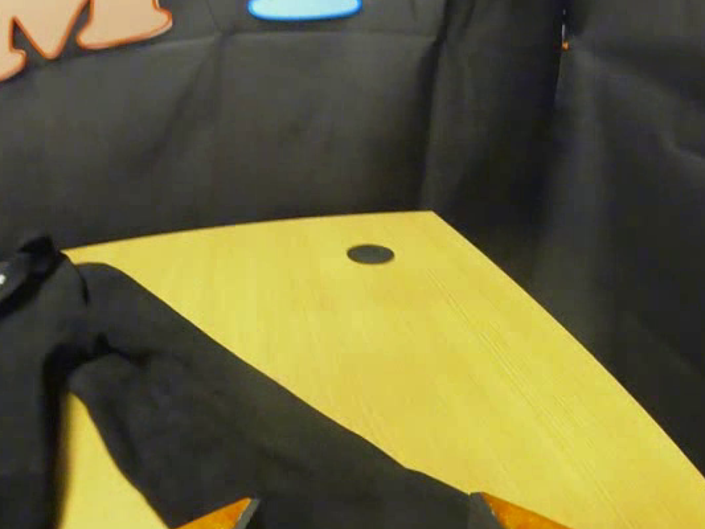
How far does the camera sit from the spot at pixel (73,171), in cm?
around 58 cm

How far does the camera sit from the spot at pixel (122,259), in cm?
around 51 cm

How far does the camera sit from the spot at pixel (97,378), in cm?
around 27 cm

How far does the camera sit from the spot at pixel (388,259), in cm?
around 50 cm

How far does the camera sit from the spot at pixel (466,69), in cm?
around 64 cm

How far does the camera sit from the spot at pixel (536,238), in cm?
around 81 cm

